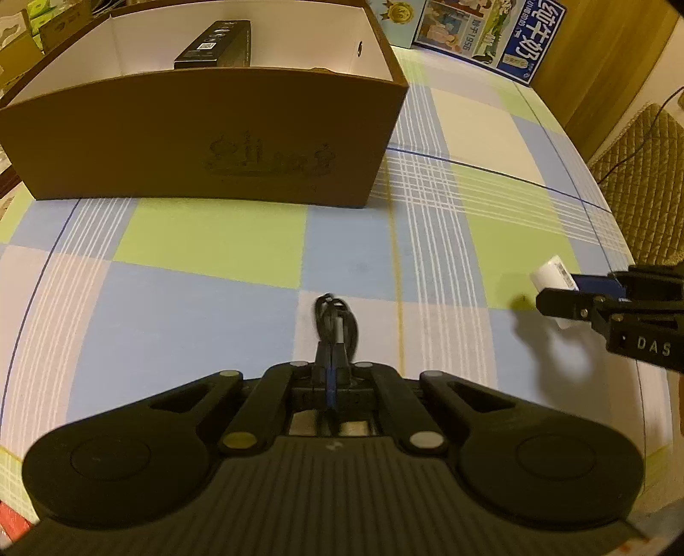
**Question:** what is distance of pixel (x=454, y=313) to the camera
**Answer:** Roughly 0.225 m

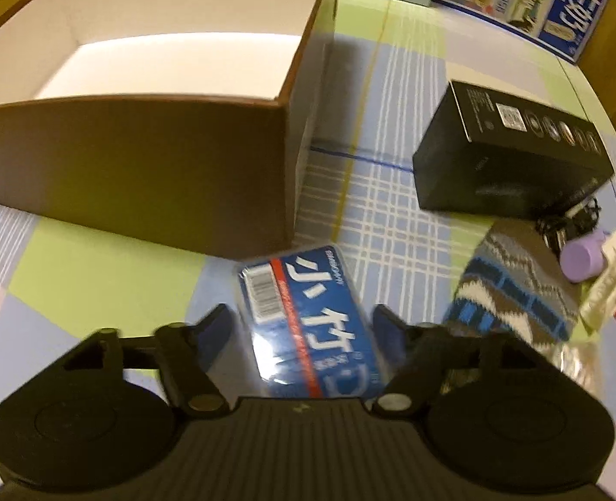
**Question:** what is distance of pixel (x=454, y=42) to the camera
**Answer:** Roughly 0.306 m

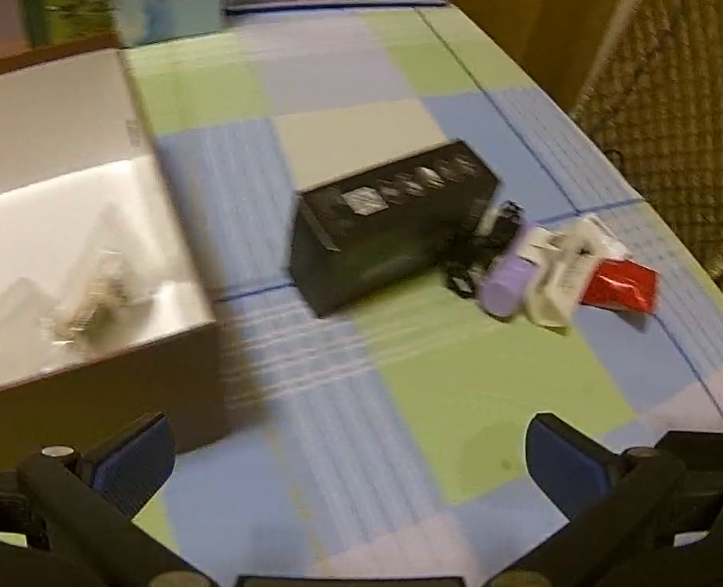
**Question:** what is distance of pixel (x=434, y=136) to the camera
**Answer:** Roughly 0.504 m

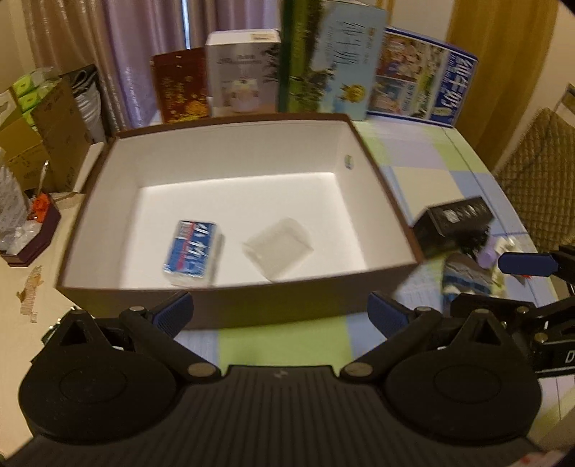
**Question:** what is distance of pixel (x=452, y=130) to the camera
**Answer:** Roughly 0.594 m

